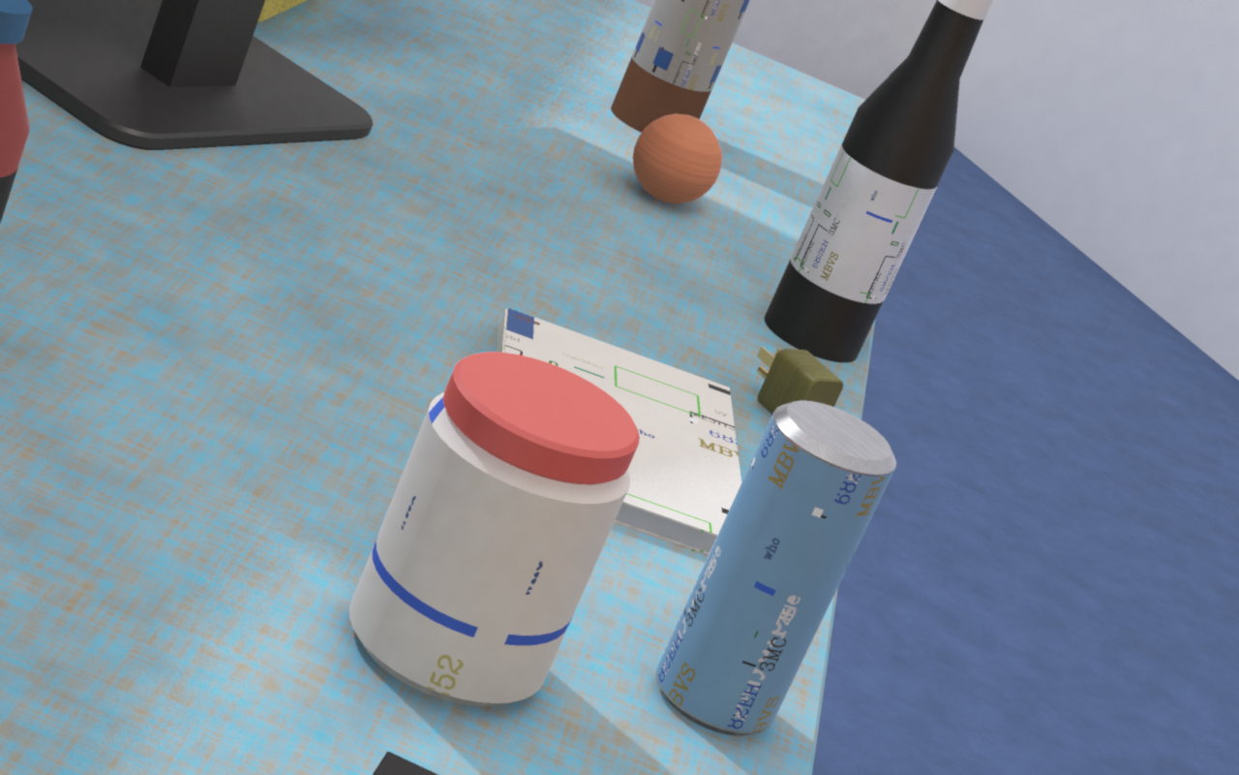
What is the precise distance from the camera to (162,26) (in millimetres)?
1454

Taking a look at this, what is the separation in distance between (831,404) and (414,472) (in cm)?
44.6

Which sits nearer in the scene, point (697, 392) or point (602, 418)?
point (602, 418)

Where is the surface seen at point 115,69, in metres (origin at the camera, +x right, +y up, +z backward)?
(-0.283, 0.179, -1.449)

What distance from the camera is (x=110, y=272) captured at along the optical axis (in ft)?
4.030

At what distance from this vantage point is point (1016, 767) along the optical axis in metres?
3.028

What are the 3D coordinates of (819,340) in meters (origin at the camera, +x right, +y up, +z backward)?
(0.116, 0.027, -1.495)

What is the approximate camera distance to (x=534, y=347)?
4.315ft

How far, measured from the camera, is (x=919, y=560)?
3462 mm

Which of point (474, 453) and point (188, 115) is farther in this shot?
point (188, 115)

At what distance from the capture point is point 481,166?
157.4 cm

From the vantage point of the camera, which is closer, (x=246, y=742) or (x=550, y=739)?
(x=246, y=742)

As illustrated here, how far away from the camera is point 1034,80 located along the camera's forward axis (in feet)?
17.483

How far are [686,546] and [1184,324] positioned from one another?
3.856m

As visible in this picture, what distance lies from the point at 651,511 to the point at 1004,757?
6.353ft

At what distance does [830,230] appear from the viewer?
4.846 feet

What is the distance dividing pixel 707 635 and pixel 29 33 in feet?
2.044
